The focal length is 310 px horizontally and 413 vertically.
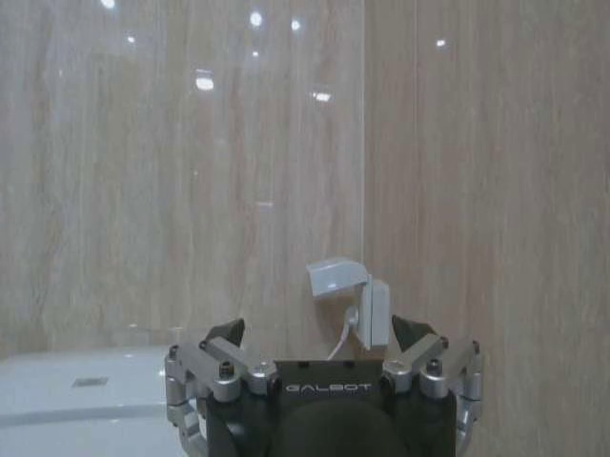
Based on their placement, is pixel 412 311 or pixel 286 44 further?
pixel 286 44

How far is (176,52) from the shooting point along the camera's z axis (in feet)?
2.241

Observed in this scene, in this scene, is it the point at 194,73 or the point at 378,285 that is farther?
the point at 194,73

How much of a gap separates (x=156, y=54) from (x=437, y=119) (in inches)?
23.44

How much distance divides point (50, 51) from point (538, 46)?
0.852 meters

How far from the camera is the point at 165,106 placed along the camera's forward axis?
67.1 centimetres

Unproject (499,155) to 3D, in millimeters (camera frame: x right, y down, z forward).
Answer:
(210, -64, 340)

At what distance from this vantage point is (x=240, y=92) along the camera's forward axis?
2.285 ft

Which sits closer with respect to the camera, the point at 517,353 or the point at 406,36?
the point at 517,353

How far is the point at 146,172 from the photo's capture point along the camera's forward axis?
0.655 meters

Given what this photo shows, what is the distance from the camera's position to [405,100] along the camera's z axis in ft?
1.884

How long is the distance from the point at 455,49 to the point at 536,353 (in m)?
0.311

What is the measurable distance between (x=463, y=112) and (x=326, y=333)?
0.420 metres

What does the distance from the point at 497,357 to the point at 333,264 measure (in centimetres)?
28.4

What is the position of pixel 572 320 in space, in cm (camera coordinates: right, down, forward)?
(21.7, 5.5, 25.4)

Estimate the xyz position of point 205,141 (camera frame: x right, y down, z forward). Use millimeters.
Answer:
(-230, -151, 678)

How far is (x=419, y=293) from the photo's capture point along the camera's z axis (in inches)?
19.77

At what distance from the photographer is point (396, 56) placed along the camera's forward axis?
2.037ft

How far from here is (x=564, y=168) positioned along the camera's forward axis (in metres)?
0.265

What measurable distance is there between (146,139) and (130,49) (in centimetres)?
15.5

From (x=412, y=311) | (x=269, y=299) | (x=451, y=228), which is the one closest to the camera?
(x=451, y=228)

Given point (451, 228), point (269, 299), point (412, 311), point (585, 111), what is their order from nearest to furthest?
point (585, 111) < point (451, 228) < point (412, 311) < point (269, 299)

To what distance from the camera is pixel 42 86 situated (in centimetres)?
63.3
